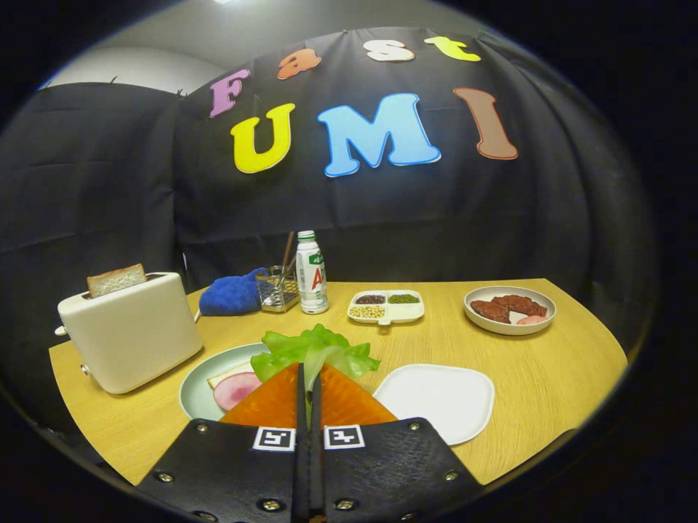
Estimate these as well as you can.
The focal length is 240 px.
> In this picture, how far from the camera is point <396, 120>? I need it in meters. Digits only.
0.581
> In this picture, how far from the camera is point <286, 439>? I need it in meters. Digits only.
0.055
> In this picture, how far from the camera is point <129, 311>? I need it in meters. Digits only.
0.211
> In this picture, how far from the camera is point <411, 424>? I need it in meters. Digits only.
0.064
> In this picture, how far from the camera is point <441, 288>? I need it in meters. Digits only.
0.618
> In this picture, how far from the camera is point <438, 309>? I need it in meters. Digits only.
0.487
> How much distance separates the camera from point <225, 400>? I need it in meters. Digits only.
0.200
